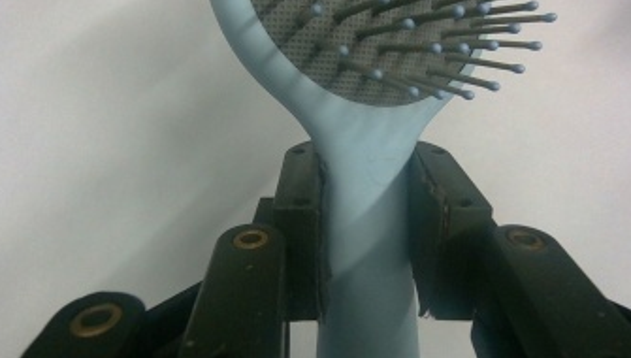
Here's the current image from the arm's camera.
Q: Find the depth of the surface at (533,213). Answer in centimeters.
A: 19.8 cm.
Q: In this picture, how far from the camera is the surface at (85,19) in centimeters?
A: 20.5 cm.
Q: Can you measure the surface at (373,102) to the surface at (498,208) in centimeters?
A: 14.1 cm.
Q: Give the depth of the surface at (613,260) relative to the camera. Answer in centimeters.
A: 19.5 cm.
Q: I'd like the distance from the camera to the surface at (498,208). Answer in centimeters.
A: 19.7 cm.
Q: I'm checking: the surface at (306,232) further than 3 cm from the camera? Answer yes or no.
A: Yes.
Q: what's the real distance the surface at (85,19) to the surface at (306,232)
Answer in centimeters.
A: 19.6 cm.
